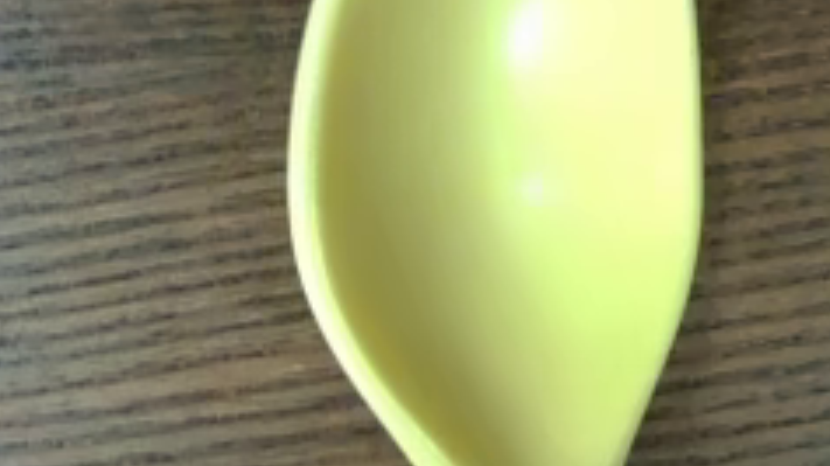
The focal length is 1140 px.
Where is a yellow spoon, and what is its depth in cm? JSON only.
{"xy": [492, 131], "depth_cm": 8.8}
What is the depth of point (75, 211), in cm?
9.5
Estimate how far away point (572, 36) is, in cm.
8.8
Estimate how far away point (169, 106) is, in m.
0.095
